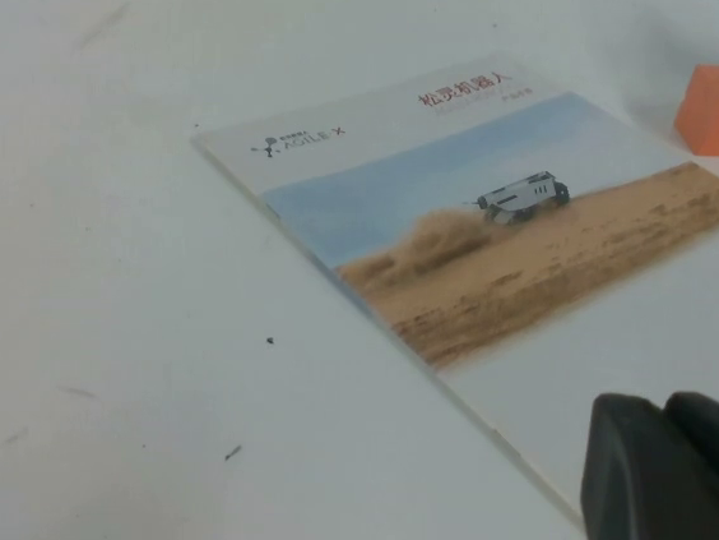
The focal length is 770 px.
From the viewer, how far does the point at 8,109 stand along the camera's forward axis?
1.396ft

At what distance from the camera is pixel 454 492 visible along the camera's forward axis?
0.829 feet

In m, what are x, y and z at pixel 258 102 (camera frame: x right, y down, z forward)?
(-0.059, -0.097, 0.452)

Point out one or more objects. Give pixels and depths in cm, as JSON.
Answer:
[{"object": "desert brochure", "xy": [519, 254], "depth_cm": 35.6}]

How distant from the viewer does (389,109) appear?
1.502ft

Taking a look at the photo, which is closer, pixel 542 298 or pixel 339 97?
pixel 542 298

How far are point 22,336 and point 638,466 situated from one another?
0.859ft

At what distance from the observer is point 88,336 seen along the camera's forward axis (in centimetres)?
29.8

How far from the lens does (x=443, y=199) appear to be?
1.270 feet

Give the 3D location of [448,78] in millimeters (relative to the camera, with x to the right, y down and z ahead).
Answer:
(56, -121, 493)

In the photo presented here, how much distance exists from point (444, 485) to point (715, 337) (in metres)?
0.14

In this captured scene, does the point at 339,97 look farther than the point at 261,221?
Yes

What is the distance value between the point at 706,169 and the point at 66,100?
35.6cm

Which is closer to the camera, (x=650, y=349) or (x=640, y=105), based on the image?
(x=650, y=349)

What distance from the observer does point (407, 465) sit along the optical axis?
26.0 cm

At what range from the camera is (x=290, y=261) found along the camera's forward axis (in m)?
0.34

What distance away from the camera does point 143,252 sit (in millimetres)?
339

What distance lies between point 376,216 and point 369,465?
0.15 meters
